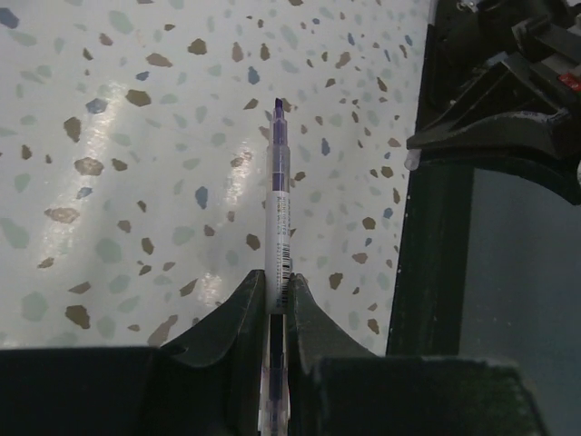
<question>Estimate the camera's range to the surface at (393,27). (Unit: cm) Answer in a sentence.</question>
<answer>Looking through the camera, the surface at (393,27) is about 46.6 cm away.</answer>
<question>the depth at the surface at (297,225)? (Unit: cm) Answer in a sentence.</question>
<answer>The distance between the lens and the surface at (297,225) is 35.2 cm.</answer>
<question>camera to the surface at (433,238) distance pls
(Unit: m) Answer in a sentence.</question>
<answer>The distance from the camera to the surface at (433,238) is 0.439 m.</answer>
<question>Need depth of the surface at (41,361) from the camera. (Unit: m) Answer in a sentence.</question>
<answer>The surface at (41,361) is at a depth of 0.032 m.</answer>
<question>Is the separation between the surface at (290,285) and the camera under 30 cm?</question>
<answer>Yes</answer>
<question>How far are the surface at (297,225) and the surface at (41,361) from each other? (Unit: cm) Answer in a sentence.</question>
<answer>The direct distance between the surface at (297,225) and the surface at (41,361) works out to 32.1 cm.</answer>
